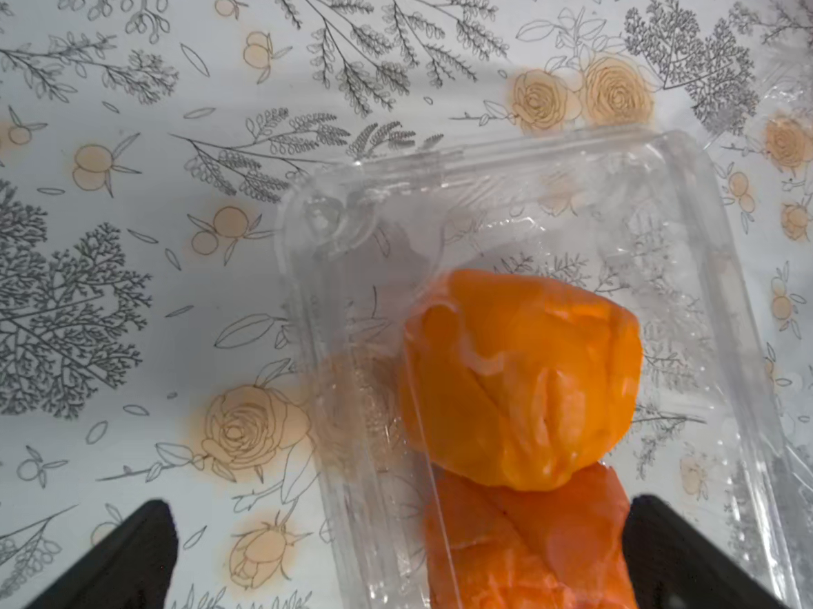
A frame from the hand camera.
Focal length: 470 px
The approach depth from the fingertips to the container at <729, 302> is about 4.9 in.
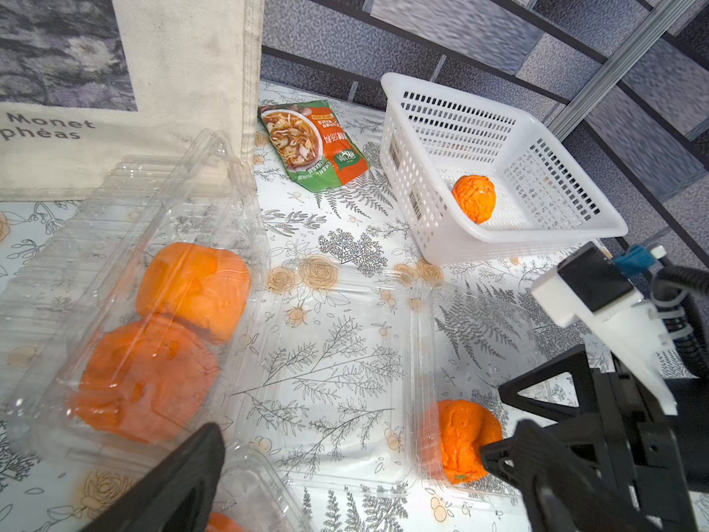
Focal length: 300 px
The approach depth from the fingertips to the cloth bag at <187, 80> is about 8.3 in.
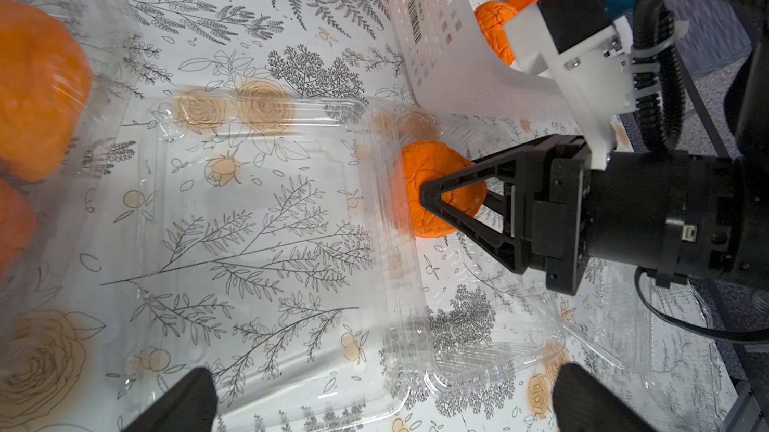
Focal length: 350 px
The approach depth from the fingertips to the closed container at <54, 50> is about 2.9 in.
